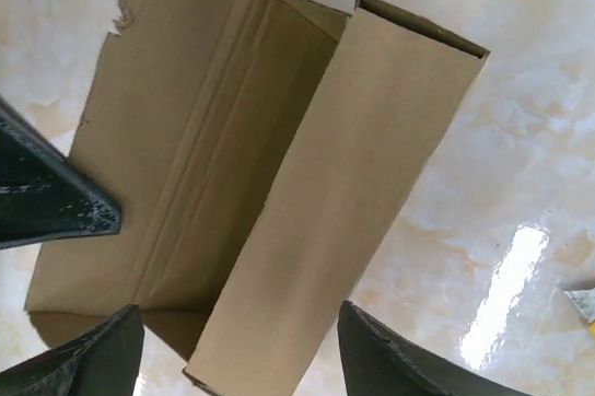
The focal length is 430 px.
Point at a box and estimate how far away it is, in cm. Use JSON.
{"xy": [260, 127], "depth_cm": 21.5}
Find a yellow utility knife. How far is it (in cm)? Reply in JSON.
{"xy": [586, 301], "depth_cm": 22.9}
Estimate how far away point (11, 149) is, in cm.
15.8
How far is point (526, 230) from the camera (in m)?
0.233
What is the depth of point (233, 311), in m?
0.194
